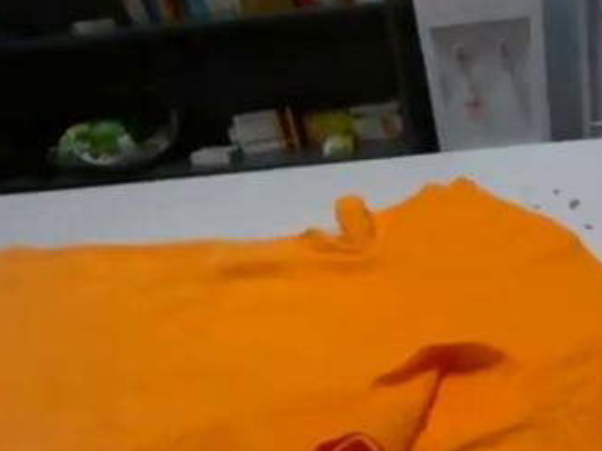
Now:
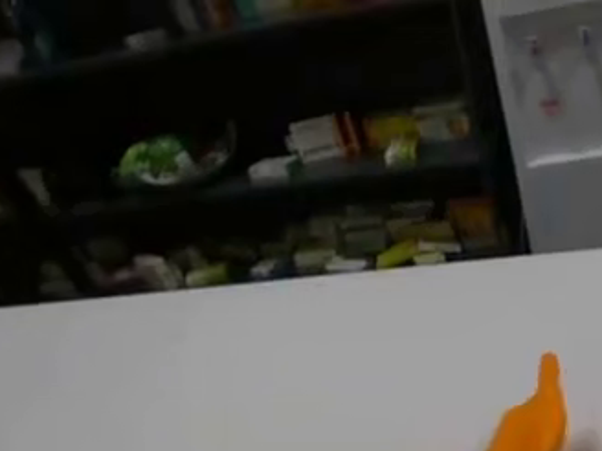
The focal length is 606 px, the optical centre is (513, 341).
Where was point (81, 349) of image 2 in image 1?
[82, 211]
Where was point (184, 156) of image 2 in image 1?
[127, 139]
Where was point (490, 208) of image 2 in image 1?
hidden
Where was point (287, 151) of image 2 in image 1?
[229, 141]
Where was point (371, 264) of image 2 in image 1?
hidden
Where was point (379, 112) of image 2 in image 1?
[319, 110]
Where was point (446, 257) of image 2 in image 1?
hidden
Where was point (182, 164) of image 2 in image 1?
[124, 145]
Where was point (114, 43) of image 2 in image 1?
[61, 27]
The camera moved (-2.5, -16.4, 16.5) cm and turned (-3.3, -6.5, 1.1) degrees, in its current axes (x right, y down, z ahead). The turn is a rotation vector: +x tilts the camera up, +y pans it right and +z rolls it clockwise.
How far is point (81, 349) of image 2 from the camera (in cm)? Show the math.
Match in image 1: (82, 211)
Lens distortion: too large to triangulate
Estimated depth ≈ 47.1 cm
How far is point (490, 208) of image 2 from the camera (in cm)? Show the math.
Match in image 1: hidden, so can't triangulate
Estimated depth ≈ 181.7 cm
